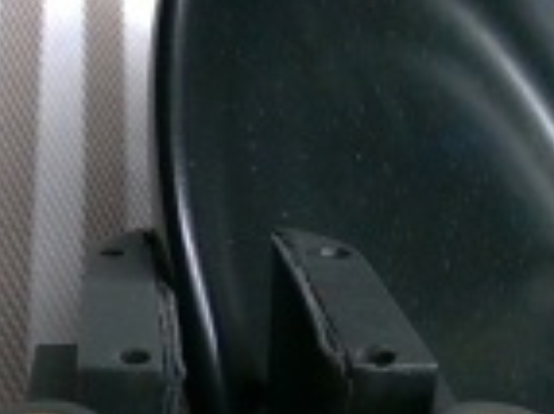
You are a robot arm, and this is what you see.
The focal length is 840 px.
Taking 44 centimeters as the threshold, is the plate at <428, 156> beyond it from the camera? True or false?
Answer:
false
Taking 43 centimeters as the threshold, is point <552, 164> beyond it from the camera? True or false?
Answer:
false
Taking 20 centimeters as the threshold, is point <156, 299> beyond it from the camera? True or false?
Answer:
false
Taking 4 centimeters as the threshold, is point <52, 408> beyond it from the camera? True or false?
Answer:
true
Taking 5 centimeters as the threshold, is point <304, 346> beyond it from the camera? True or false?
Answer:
true
